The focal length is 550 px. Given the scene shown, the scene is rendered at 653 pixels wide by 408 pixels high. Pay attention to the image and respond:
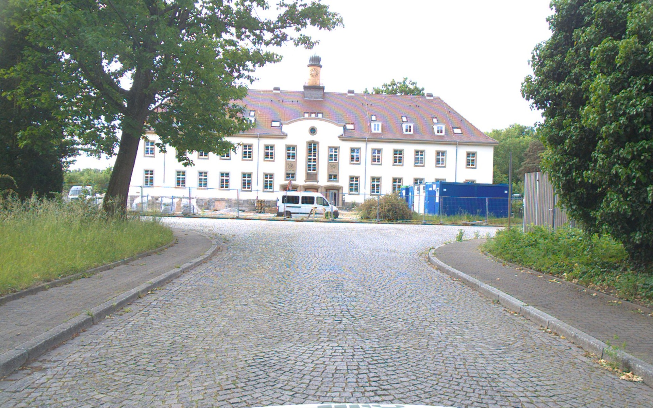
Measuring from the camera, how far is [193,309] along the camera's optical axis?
7.78m

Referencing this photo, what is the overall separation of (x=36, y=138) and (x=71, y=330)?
53.2ft

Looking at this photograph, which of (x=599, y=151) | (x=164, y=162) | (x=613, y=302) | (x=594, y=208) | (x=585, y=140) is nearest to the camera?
(x=613, y=302)

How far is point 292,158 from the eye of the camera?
75.2 m

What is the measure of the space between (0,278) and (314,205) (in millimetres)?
38770

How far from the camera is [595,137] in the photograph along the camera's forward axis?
32.9 ft

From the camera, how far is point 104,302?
7650 mm

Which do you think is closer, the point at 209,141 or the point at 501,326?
the point at 501,326

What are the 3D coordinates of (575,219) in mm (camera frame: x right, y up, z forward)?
(5028, -360, 11329)

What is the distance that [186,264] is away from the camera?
1232 centimetres

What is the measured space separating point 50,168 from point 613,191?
802 inches

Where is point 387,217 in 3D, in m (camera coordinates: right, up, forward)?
(4.27, -1.24, 42.07)

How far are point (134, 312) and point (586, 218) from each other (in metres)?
8.52

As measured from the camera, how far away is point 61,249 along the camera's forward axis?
1085 cm

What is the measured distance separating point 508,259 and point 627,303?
567 cm

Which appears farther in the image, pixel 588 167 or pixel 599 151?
pixel 588 167

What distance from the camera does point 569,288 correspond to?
1003 cm

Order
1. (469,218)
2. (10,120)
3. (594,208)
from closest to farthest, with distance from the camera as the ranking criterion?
(594,208) < (10,120) < (469,218)

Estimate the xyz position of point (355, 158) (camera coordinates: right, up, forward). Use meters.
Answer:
(3.29, 5.59, 75.57)

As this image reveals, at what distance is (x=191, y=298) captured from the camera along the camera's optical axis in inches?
335

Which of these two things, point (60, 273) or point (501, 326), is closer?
point (501, 326)

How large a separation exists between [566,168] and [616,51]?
93.8 inches

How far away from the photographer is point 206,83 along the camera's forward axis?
1817 cm
